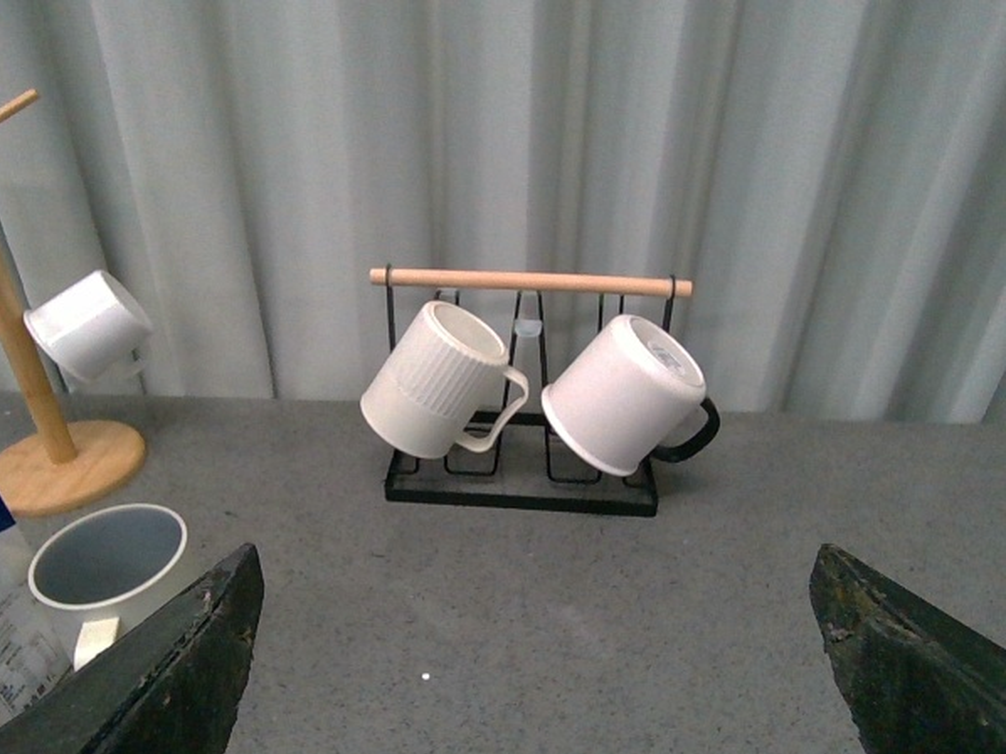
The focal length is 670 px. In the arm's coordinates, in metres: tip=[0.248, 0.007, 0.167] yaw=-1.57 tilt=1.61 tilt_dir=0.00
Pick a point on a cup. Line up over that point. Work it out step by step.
Cup: at (106, 564)
Where the gripper would land: below the picture
Offset right in the picture ~ -0.234 m
Offset up in the picture ~ 0.236 m
Picture right, in the arm's axes = (cos(yaw), sin(yaw)) = (cos(-1.57), sin(-1.57)) = (0.001, -1.000)
Picture up, in the arm's axes = (-sin(yaw), cos(yaw)) = (1.000, 0.001)
Move = offset right * picture right + offset up * picture up = -0.234 * (0.001, -1.000) + 0.236 * (1.000, 0.001) = (0.236, 0.234) m
Goal = tip + move = (0.248, 0.007) + (0.236, 0.234) = (0.484, 0.241) m
Length of the move = sqrt(0.236**2 + 0.234**2) = 0.332 m
Lined up already (within 0.02 m)? 0.332 >= 0.02, so no
